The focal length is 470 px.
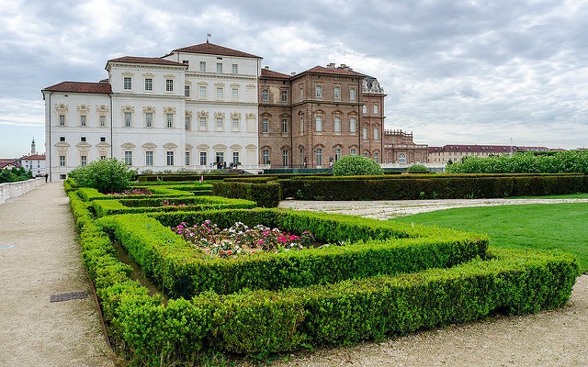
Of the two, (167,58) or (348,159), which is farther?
(167,58)

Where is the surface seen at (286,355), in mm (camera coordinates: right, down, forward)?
(-64, 1415, 3824)

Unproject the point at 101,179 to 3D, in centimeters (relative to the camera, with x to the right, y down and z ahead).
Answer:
(-752, -16, 1819)

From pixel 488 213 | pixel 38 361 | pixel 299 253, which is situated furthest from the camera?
pixel 488 213

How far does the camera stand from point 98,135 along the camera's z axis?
42.6 m

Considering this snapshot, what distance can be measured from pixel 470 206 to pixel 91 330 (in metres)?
12.9

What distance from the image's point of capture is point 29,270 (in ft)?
22.7

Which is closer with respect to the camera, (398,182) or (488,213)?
(488,213)

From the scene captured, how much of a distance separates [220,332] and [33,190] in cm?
2961

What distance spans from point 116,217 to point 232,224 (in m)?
2.07

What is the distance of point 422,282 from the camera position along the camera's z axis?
14.3 ft

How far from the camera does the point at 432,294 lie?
4.34 m

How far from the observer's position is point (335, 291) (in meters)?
4.07

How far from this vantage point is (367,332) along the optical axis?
160 inches

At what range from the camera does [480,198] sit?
19422 mm

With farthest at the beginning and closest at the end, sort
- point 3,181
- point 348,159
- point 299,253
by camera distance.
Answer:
point 3,181 → point 348,159 → point 299,253

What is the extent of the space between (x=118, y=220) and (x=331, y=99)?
43385 mm

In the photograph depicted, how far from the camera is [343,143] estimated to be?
167ft

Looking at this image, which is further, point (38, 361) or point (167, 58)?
point (167, 58)

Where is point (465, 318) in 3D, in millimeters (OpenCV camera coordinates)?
(1658, 1311, 4504)

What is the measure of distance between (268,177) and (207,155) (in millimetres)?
27005

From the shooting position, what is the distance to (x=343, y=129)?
50719 millimetres

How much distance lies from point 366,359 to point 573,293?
3183 millimetres
